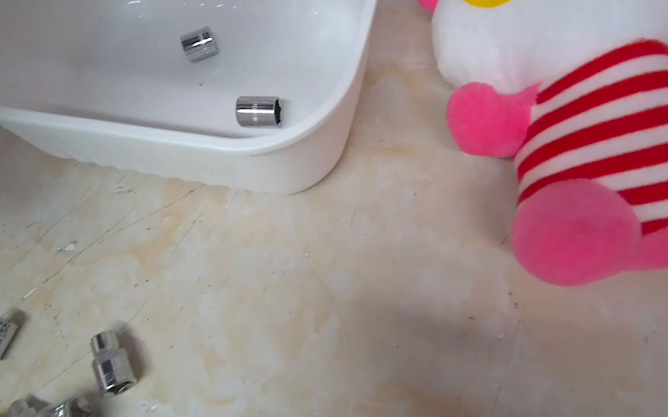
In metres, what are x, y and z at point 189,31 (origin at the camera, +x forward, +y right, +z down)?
(0.288, -0.110, -0.124)

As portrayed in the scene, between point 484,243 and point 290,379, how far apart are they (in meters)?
0.12

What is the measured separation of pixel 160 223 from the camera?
0.23 meters

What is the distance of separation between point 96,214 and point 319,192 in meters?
0.14

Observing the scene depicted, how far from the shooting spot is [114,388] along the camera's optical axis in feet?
0.58

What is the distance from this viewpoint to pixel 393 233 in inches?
8.22

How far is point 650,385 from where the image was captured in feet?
0.55

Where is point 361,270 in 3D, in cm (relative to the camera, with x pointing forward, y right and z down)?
(20.1, 1.5, 3.2)

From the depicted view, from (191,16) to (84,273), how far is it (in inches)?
7.66

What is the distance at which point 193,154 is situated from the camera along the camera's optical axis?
0.598 feet

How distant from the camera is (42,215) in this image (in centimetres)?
23.8

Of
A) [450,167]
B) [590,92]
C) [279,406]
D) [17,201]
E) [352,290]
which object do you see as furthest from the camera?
[17,201]

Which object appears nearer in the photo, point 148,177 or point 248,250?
point 248,250

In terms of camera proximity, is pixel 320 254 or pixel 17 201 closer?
pixel 320 254

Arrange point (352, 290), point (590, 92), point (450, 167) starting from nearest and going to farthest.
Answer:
point (590, 92) < point (352, 290) < point (450, 167)

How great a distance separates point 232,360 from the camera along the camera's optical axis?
0.614 ft

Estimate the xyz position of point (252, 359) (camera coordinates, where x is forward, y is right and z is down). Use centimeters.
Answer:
(18.6, -4.3, 7.4)

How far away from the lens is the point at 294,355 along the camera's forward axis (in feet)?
0.61

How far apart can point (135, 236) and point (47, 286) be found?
0.06 meters

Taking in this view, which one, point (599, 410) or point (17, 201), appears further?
point (17, 201)

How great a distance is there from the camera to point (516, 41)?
178mm

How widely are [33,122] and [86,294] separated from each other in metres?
0.09

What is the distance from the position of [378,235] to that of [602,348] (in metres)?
0.12
